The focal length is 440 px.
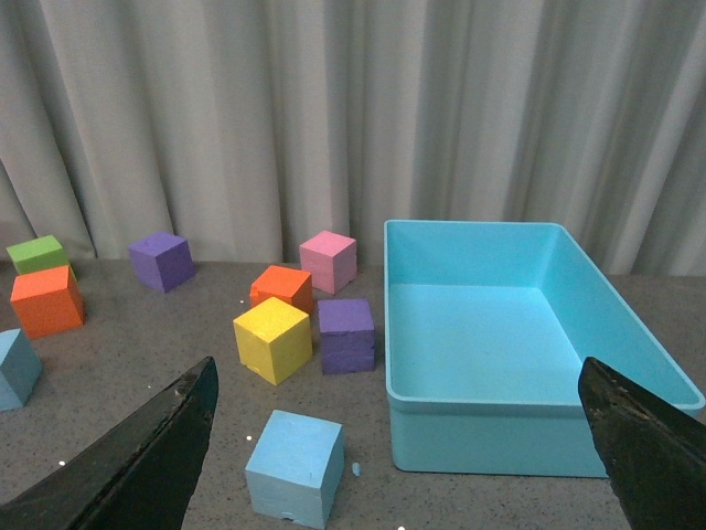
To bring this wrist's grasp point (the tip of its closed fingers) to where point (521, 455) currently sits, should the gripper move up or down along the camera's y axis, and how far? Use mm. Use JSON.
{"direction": "down", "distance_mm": 130}

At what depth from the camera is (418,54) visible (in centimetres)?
56.7

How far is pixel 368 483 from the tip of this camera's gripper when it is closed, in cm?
32.0

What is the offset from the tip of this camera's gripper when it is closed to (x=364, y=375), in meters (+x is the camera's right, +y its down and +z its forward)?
(0.004, 0.094, 0.386)

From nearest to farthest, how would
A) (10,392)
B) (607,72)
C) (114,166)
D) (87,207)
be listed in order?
(10,392)
(607,72)
(114,166)
(87,207)

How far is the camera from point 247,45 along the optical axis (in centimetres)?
56.3

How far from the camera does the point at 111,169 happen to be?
619 millimetres

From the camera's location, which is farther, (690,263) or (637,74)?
(690,263)

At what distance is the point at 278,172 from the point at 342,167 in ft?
0.348

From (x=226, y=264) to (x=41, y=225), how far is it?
28.9 centimetres

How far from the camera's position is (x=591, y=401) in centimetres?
9.5

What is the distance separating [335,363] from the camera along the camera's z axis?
48.2cm

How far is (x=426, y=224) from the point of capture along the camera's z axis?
61.4 cm

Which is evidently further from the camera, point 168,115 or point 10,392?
point 168,115

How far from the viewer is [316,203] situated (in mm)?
676

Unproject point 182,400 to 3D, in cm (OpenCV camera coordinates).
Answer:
(-3.2, 2.4, 8.2)

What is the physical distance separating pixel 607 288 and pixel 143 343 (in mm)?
534

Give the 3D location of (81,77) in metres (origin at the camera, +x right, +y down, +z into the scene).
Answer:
(-0.346, -0.244, 0.552)

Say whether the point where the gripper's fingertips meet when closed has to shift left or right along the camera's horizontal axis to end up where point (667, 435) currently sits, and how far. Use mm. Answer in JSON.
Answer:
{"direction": "right", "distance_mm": 46}

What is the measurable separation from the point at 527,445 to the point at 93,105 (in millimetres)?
638

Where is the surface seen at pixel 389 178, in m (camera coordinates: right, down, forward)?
(0.056, -0.141, 0.676)

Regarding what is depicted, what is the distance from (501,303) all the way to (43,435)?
55.0cm

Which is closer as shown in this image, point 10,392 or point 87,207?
point 10,392

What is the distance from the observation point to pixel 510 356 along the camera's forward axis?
1.690 ft

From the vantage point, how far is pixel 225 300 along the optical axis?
0.617 m

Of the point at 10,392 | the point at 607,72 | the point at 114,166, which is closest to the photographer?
the point at 10,392

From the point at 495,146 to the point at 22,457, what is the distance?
0.663 m
